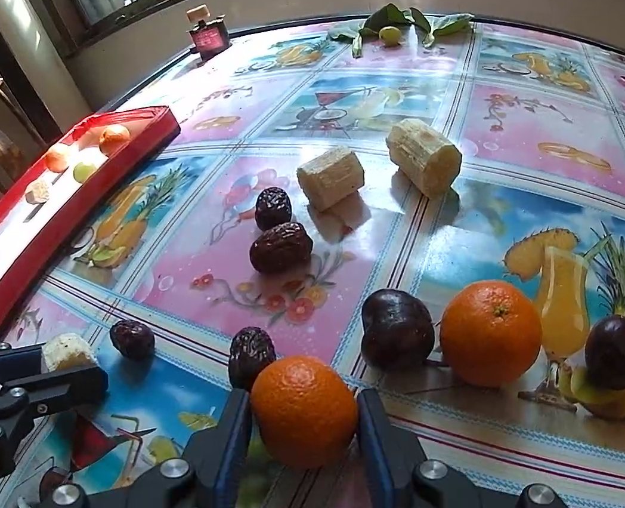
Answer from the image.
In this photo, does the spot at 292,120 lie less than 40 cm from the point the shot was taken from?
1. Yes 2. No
1. Yes

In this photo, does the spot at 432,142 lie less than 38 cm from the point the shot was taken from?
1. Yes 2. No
1. Yes

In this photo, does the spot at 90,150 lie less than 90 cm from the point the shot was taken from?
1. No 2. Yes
2. Yes

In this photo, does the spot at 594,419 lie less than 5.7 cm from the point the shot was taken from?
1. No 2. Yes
1. No

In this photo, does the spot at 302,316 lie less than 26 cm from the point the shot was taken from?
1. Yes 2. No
1. Yes

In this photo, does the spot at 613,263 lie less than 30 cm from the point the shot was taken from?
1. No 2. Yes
2. Yes

